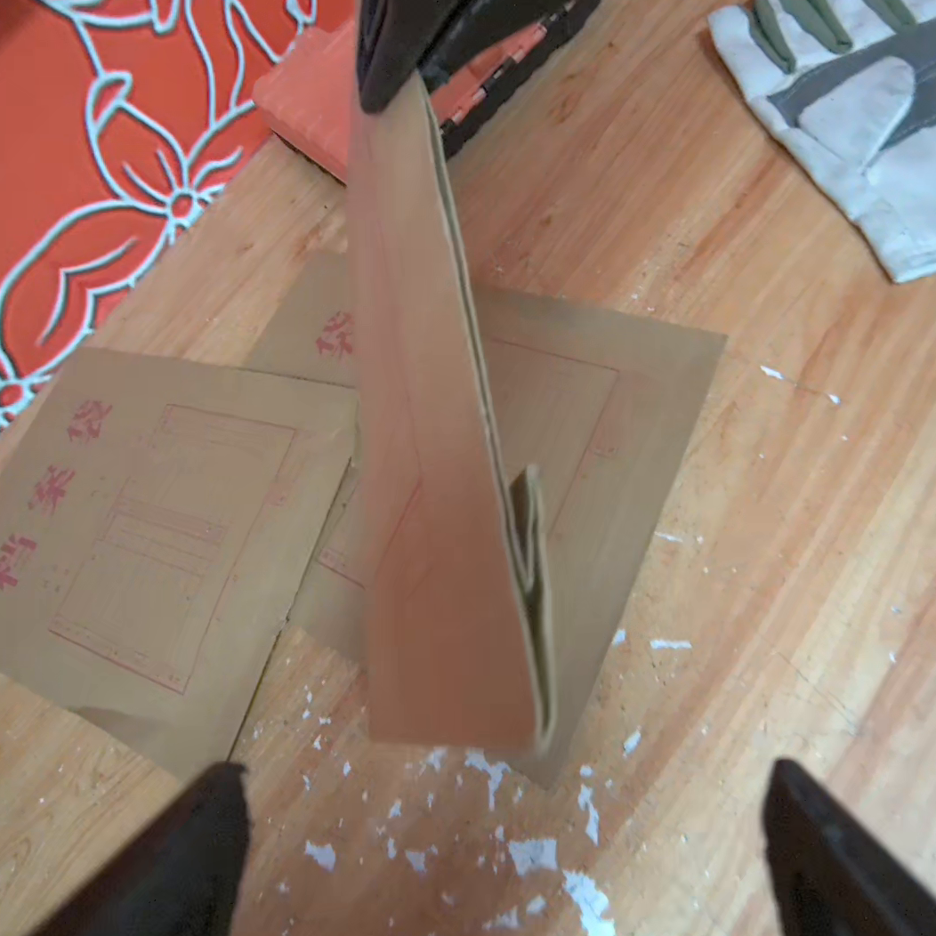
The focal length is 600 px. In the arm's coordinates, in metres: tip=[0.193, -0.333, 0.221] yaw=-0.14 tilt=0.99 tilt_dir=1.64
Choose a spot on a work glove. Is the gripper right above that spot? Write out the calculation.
Work glove: pixel (931, 120)
Where the gripper would land: (642, 793)
Gap right in the picture: about 0.205 m
Gap up in the picture: about 0.324 m
Picture right, in the arm's axes = (cos(yaw), sin(yaw)) = (cos(-0.14), sin(-0.14)) = (0.990, -0.140)
Picture up, in the arm's axes = (-sin(yaw), cos(yaw)) = (0.140, 0.990)
Move = gap right * picture right + gap up * picture up = 0.205 * (0.990, -0.140) + 0.324 * (0.140, 0.990) = (0.248, 0.292) m
Goal = tip + move = (0.193, -0.333) + (0.248, 0.292) = (0.441, -0.041) m
Length of the move = sqrt(0.248^2 + 0.292^2) = 0.383 m
Lined up (within 0.02 m)? 0.383 >= 0.02, so no
